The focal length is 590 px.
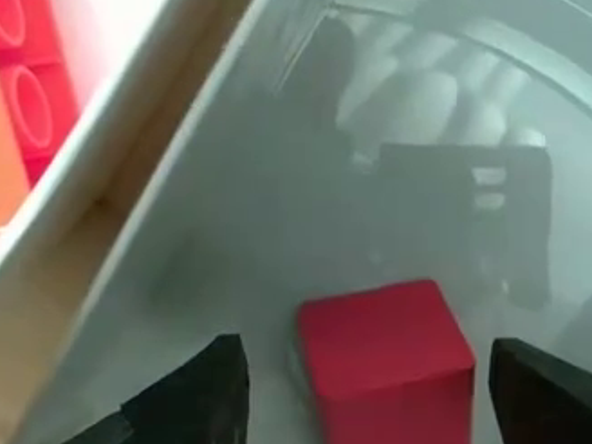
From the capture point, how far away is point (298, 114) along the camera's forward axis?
12.1cm

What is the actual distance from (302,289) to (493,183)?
46 millimetres

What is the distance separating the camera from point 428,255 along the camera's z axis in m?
0.13

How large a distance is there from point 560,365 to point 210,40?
8.7 cm

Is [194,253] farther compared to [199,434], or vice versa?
[194,253]

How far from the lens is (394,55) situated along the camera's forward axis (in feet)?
0.39

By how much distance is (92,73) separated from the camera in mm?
118

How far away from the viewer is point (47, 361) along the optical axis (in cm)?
12.7

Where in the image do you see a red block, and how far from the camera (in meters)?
(387, 405), 0.109 meters

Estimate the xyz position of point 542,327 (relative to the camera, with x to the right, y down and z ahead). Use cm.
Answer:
(5.5, 2.4, 12.9)

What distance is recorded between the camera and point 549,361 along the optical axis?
9.1cm

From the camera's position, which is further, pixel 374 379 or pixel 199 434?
pixel 374 379

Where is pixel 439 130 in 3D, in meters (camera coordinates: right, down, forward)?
(0.029, -0.018, 0.120)

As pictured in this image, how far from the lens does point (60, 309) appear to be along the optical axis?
0.410 feet

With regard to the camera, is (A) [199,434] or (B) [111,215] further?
(B) [111,215]

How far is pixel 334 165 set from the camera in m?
0.12

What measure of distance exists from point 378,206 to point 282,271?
0.03 metres
